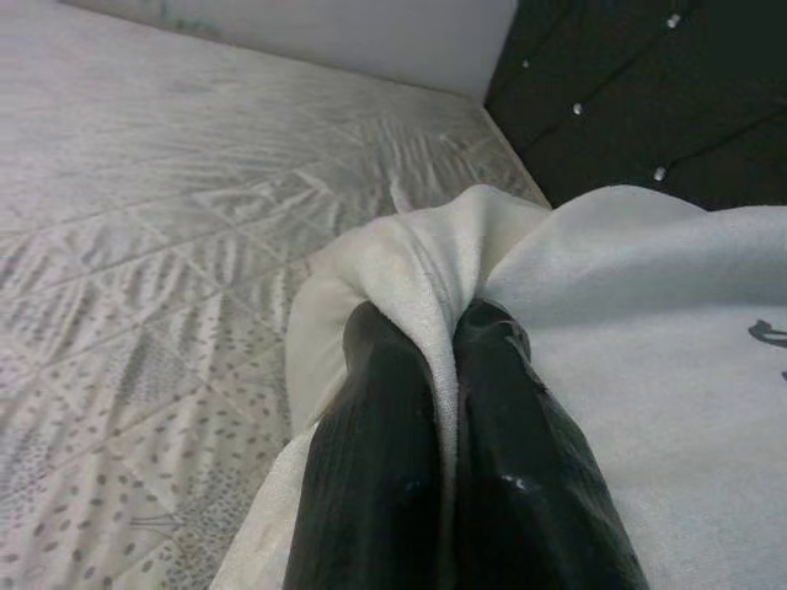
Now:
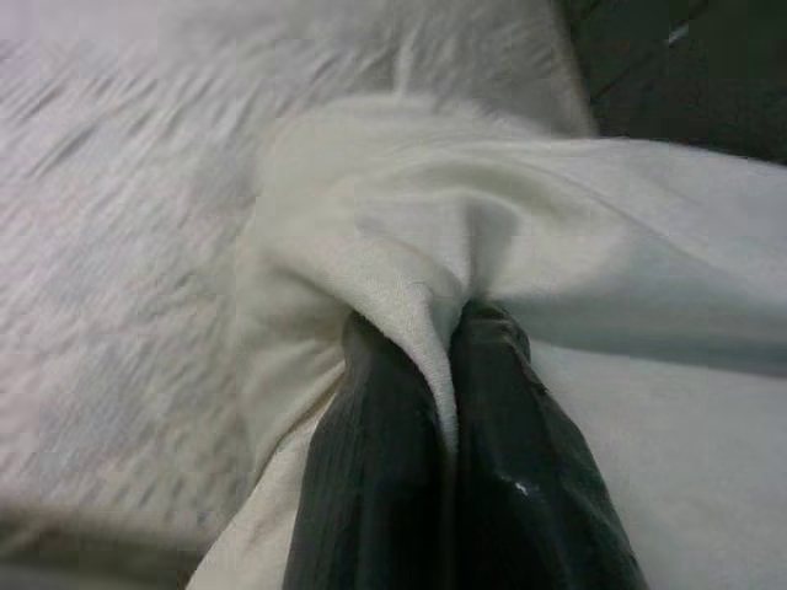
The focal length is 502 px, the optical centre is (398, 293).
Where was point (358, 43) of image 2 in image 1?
[356, 185]
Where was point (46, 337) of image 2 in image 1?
out of view
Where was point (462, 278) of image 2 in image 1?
moved
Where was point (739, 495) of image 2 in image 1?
out of view
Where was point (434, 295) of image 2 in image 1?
moved
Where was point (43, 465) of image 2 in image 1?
out of view
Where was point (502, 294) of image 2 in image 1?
moved
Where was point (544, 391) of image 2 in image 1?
on the gripper
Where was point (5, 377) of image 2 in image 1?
out of view
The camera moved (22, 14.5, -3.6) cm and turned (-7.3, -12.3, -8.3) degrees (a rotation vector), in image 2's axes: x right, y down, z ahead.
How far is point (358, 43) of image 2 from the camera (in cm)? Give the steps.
Same point in image 1: (356, 185)
Lens distortion: small
Corrected for the turn = (356, 185) rotated by (7.3, 12.3, 8.3) degrees = (486, 117)
Parallax in x = 486 - 358 = 128 px
Pixels from centre = 486 - 398 = 88 px
Depth = (focal length * move right - pixels from centre * move ahead) / parallax = (502 * 22 - 88 * (-3.6)) / 128 = (11044 - (-316.8)) / 128 = 11360.8 / 128 = 88.8 cm
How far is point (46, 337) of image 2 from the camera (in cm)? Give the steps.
Same point in image 1: out of view, so can't triangulate
Depth by eye ~ 42.1 cm
